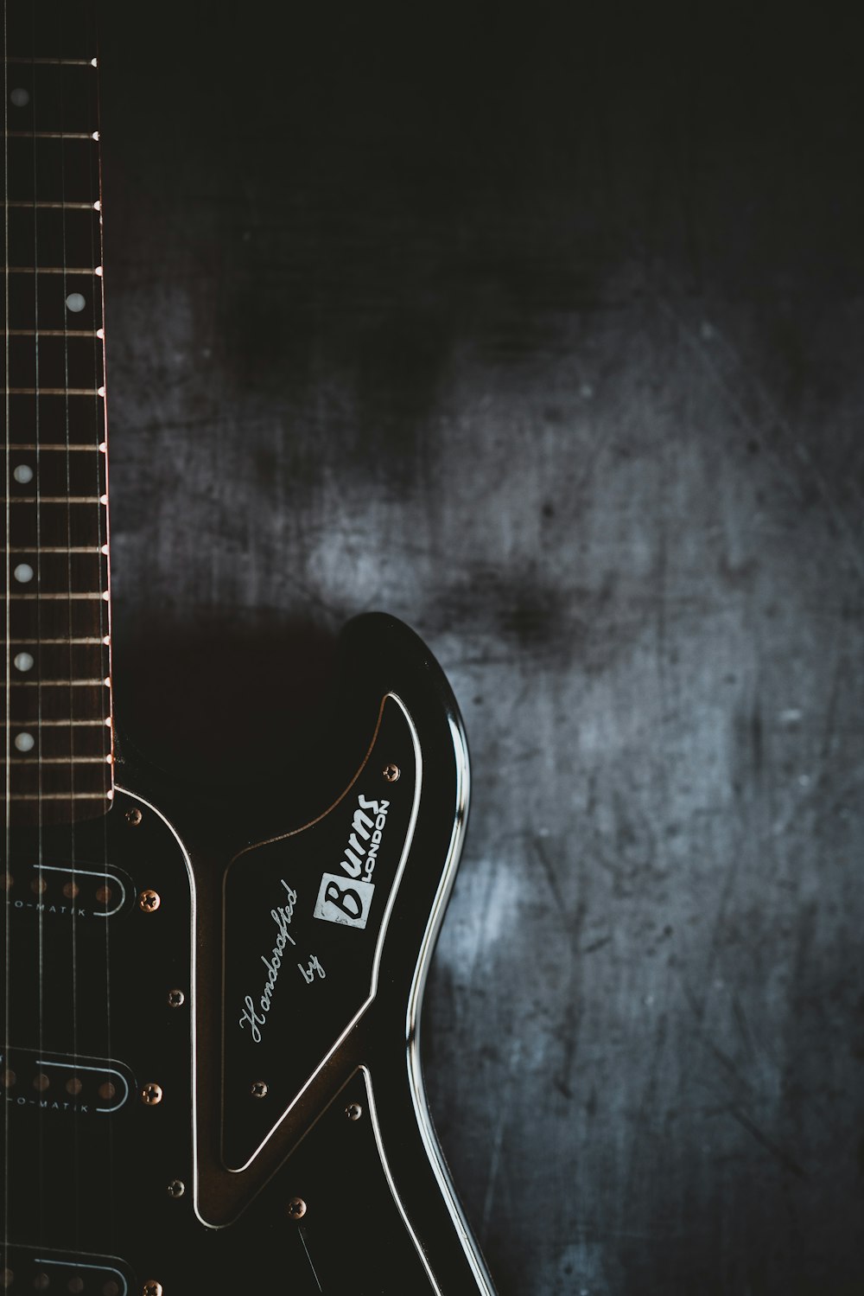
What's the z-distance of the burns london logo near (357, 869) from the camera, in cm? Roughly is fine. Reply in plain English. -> From the viewpoint of this photo, the burns london logo near (357, 869) is 37 cm away.
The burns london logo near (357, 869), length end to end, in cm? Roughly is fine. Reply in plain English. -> Tip to tip, the burns london logo near (357, 869) measures about 4 cm.
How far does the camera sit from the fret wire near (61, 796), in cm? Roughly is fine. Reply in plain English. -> The fret wire near (61, 796) has a depth from the camera of 37 cm.
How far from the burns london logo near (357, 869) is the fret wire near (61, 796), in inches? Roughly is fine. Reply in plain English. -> The fret wire near (61, 796) and the burns london logo near (357, 869) are 4 in apart.
